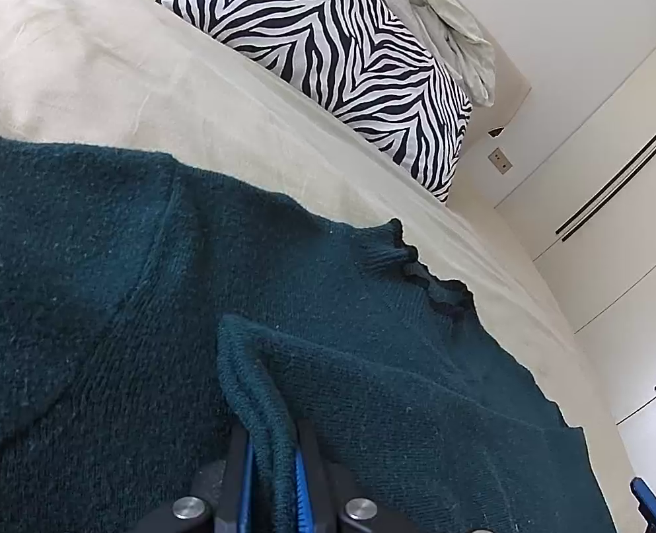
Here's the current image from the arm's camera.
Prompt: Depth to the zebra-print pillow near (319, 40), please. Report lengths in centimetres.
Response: 56.6 cm

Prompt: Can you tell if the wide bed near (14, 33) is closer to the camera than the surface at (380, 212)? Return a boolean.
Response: true

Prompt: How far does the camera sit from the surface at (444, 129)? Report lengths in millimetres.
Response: 704 mm

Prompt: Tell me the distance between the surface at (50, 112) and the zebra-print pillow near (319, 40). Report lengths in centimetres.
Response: 52.2 cm

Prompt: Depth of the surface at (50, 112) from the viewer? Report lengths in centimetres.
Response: 14.2 cm

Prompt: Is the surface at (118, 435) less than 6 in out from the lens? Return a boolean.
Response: true

